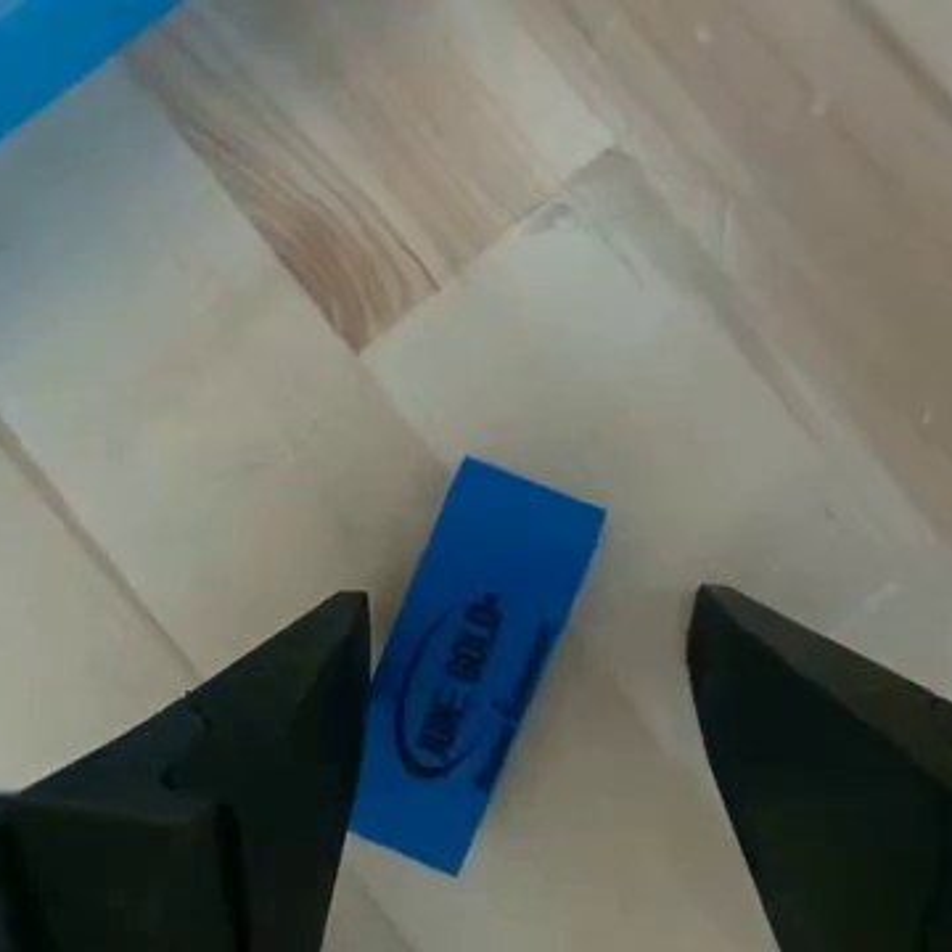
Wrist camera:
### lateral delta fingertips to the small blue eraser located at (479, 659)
0.7 centimetres left

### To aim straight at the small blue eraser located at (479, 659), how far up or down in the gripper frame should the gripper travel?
0.3 centimetres down

